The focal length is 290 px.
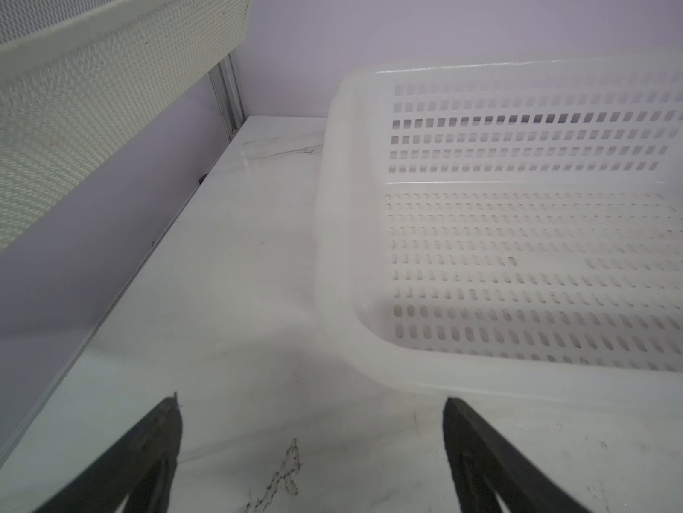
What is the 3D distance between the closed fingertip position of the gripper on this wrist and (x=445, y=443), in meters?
0.045

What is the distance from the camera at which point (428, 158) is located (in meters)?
0.296

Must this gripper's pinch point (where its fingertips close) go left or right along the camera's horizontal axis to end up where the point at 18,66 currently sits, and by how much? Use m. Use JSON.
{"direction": "left", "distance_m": 0.091}

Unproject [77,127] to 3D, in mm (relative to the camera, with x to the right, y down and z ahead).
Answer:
(-110, -50, 110)

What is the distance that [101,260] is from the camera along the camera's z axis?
265mm

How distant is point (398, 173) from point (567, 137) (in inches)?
6.05

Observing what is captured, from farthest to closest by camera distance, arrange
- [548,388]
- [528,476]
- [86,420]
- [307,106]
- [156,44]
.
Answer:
1. [307,106]
2. [86,420]
3. [156,44]
4. [548,388]
5. [528,476]

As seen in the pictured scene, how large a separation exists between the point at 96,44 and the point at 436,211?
0.886 ft

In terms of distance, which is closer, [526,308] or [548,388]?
[548,388]

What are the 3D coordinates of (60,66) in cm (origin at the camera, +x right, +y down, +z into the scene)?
(-10.1, -6.4, 9.4)

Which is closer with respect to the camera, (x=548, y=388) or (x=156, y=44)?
(x=548, y=388)

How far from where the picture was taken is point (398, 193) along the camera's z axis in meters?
0.308

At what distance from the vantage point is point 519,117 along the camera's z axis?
0.276 meters

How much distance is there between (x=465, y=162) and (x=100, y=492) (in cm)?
32.5

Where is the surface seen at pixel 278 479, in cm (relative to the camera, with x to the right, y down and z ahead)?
(-3.7, 12.1, 16.5)

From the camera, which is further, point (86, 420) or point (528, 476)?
point (86, 420)

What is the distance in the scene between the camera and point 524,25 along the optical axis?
0.354 metres

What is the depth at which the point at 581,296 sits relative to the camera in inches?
9.13

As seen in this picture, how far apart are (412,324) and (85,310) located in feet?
0.982

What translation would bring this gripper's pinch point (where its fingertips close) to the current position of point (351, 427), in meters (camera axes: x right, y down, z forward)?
(0.015, 0.050, 0.088)

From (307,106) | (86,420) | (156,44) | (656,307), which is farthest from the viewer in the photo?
(307,106)

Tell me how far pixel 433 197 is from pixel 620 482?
22.4 cm

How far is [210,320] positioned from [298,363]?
0.272 feet

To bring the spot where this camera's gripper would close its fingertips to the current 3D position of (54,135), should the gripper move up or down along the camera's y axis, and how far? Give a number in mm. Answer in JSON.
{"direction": "up", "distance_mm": 93}

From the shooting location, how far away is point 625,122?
278 mm

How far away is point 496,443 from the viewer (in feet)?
0.252

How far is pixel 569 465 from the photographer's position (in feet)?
0.561
